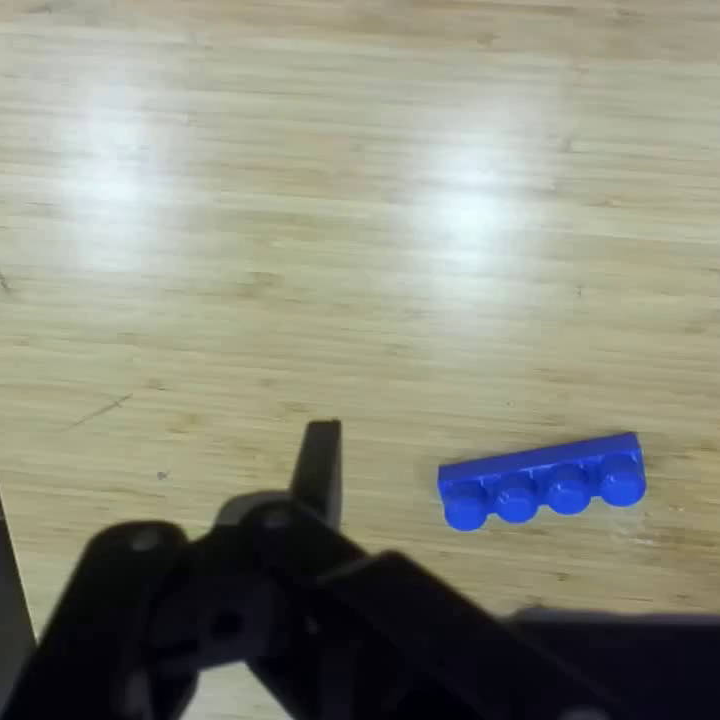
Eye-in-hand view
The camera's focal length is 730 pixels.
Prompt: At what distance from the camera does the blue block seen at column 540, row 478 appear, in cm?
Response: Depth: 45 centimeters.

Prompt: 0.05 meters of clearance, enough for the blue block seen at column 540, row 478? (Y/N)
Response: Y

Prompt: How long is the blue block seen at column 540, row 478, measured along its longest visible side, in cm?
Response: Around 12 centimeters long.

